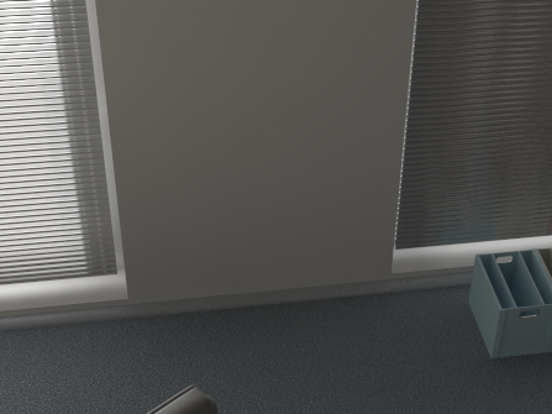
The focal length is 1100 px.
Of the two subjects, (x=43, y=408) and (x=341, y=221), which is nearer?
(x=43, y=408)

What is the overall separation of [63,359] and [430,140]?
1221 mm

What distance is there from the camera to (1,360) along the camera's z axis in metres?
3.15

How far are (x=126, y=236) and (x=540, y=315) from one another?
3.92 ft

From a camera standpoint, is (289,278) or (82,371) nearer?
(82,371)

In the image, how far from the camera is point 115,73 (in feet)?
9.21

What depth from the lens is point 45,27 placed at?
9.11 ft

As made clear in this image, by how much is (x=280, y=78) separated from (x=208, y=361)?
85 centimetres

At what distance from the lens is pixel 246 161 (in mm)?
3031

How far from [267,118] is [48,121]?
57 centimetres

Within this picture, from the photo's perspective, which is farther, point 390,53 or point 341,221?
point 341,221

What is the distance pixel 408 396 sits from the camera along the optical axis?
3.04 metres

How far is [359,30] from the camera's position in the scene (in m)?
2.83

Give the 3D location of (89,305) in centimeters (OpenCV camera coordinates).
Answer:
(-55, 29, 327)

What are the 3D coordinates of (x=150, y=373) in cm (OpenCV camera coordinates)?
(-35, 47, 311)

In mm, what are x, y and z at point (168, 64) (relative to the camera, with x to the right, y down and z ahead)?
(-270, -360, 2814)

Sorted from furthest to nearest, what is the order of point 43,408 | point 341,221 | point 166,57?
point 341,221
point 43,408
point 166,57

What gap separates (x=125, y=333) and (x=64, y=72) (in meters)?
0.81

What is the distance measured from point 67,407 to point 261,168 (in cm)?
84

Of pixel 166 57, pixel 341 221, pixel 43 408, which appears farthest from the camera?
pixel 341 221

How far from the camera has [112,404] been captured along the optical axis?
119 inches

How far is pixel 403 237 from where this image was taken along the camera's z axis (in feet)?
11.1

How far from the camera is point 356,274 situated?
3349mm
